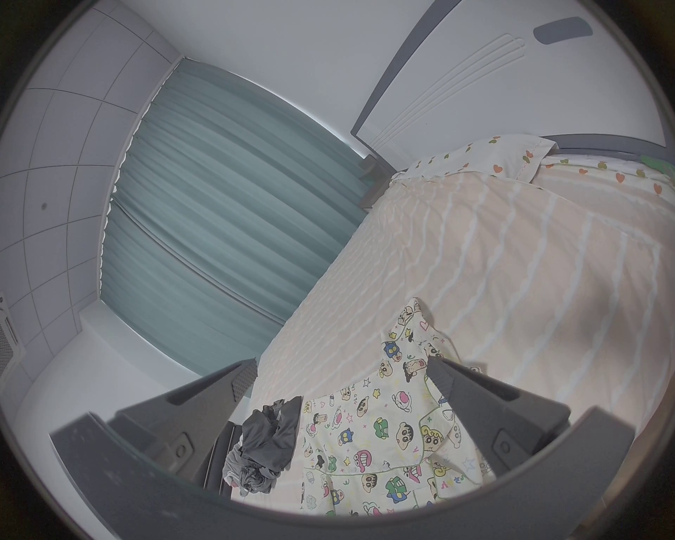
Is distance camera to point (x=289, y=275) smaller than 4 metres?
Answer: yes
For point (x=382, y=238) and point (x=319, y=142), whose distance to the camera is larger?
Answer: point (x=319, y=142)
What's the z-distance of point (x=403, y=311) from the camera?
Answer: about 0.45 metres
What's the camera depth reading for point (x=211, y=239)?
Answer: about 1.46 metres
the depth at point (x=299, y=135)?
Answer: about 1.29 metres
